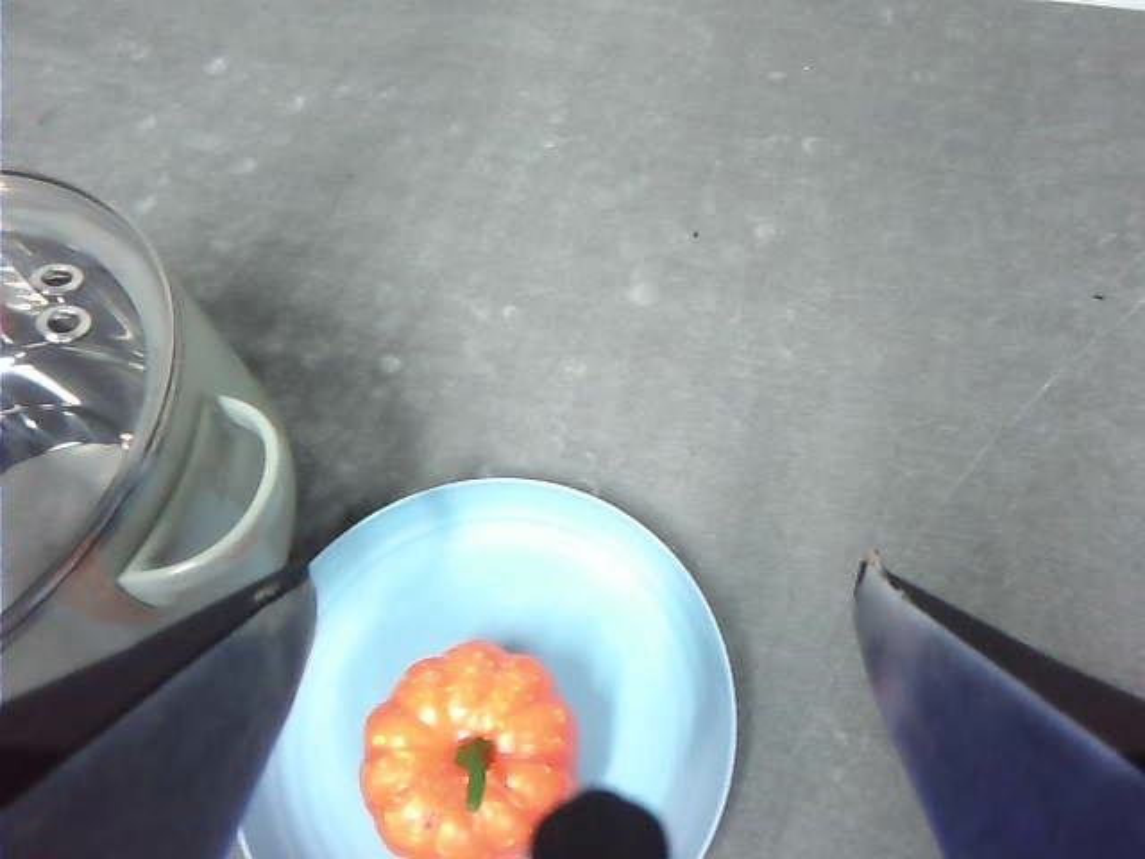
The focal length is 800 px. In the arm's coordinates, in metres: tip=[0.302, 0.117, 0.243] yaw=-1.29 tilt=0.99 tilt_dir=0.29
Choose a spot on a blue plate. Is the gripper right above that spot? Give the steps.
Blue plate: at (534, 568)
Spot straight below the gripper: (585, 825)
Offset right in the image ≈ -0.024 m
Offset up in the image ≈ 0.105 m
Image right, in the arm's axes = (cos(yaw), sin(yaw)) = (cos(-1.29), sin(-1.29)) = (0.277, -0.961)
Image up, in the arm's axes = (-sin(yaw), cos(yaw)) = (0.961, 0.277)
Move = offset right * image right + offset up * image up = -0.024 * (0.277, -0.961) + 0.105 * (0.961, 0.277) = (0.094, 0.052) m
Goal = tip + move = (0.302, 0.117) + (0.094, 0.052) = (0.396, 0.169) m
Distance to move = sqrt(0.094^2 + 0.052^2) = 0.107 m
Lined up (within 0.02 m)? 0.107 >= 0.02, so no
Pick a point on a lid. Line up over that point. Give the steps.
Lid: at (84, 299)
Spot straight below the gripper: (585, 825)
Offset right in the image ≈ -0.201 m
Offset up in the image ≈ 0.172 m
Image right, in the arm's axes = (cos(yaw), sin(yaw)) = (cos(-1.29), sin(-1.29)) = (0.277, -0.961)
Image up, in the arm's axes = (-sin(yaw), cos(yaw)) = (0.961, 0.277)
Move = offset right * image right + offset up * image up = -0.201 * (0.277, -0.961) + 0.172 * (0.961, 0.277) = (0.110, 0.241) m
Goal = tip + move = (0.302, 0.117) + (0.110, 0.241) = (0.412, 0.358) m
Distance to move = sqrt(0.110^2 + 0.241^2) = 0.265 m
Lined up to begin with (within 0.02 m)? 0.265 >= 0.02, so no
